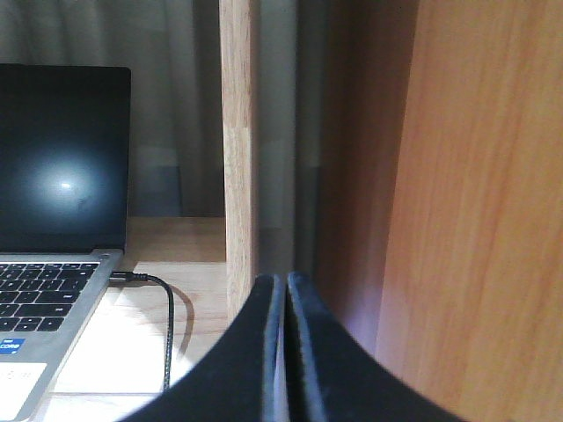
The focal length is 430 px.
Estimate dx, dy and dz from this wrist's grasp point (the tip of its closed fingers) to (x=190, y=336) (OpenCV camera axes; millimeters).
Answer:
(-80, 93, 261)

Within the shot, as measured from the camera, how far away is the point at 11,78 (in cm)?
50.1

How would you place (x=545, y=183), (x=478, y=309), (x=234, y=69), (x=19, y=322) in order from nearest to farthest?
(x=545, y=183), (x=234, y=69), (x=478, y=309), (x=19, y=322)

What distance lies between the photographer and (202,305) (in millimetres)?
424

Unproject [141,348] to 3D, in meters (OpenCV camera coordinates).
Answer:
(-0.118, 0.128, 0.366)

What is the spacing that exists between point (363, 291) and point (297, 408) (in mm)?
371

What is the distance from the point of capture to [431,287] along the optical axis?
0.321 metres

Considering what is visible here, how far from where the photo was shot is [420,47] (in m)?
0.347

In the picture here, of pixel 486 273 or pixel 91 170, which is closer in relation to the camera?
pixel 486 273

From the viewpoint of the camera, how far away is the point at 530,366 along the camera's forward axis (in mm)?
247

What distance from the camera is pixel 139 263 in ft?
1.626

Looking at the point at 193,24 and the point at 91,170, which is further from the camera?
the point at 193,24

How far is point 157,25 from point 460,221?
0.497m

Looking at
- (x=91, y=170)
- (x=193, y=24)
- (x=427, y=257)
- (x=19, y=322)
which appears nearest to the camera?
(x=427, y=257)

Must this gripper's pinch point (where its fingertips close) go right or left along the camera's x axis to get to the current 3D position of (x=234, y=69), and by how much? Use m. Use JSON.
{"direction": "left", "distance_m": 0.028}

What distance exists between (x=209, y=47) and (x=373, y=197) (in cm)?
35.2

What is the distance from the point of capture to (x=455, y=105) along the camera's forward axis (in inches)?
12.03

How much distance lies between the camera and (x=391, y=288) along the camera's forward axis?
35.7cm

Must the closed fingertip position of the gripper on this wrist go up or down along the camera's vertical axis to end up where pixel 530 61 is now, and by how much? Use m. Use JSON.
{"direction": "up", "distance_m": 0.103}

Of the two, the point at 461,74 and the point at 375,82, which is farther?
the point at 375,82

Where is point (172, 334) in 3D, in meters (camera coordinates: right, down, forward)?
(-0.092, 0.117, 0.368)

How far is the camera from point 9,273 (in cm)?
44.1

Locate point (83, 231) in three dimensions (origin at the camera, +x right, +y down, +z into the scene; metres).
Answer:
(-0.225, 0.040, 0.495)

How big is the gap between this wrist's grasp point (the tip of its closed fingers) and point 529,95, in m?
0.198

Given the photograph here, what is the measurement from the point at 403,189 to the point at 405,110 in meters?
0.069

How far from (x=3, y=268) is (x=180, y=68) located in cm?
34.8

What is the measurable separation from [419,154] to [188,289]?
26.4cm
